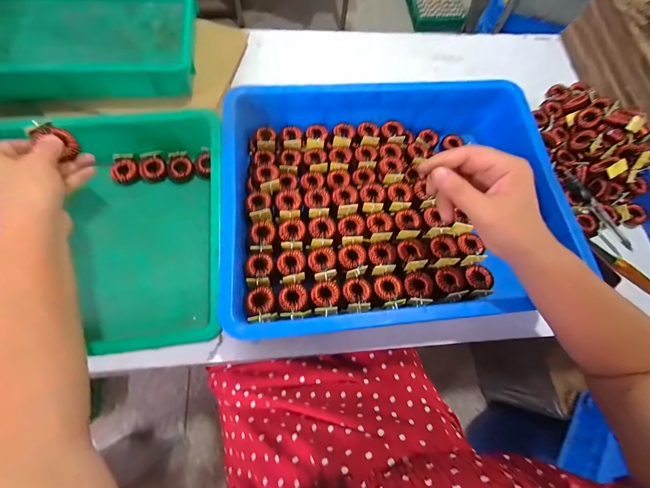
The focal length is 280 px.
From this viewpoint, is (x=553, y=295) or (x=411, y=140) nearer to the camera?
(x=553, y=295)

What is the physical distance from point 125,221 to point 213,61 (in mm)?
297

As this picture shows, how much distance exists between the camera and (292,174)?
39.9 cm

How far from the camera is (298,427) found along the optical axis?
389 mm

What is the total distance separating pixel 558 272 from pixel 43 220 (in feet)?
1.465

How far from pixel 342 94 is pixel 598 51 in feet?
1.658

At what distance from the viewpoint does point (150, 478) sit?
855mm

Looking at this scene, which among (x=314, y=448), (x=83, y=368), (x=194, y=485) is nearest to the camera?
(x=83, y=368)

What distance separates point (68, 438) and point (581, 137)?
714 millimetres

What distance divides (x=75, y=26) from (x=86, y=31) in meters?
0.018

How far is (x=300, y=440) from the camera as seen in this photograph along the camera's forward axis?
0.361 metres

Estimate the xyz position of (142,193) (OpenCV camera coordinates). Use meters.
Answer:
(-0.263, -0.072, 0.398)

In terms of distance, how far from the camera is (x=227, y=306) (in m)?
0.283

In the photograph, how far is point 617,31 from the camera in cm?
46.8

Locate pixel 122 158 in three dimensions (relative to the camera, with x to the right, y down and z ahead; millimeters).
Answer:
(-289, -122, 393)

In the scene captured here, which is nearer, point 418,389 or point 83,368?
point 83,368

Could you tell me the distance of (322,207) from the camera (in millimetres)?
364

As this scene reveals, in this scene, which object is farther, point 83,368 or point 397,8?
point 397,8

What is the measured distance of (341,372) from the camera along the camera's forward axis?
45.1 centimetres

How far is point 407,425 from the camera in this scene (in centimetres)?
37.6

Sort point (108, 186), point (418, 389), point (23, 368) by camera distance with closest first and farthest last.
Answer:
point (23, 368), point (108, 186), point (418, 389)

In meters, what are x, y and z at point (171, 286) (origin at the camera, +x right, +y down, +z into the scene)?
(-0.202, 0.056, 0.363)

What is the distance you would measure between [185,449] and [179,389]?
17.9cm
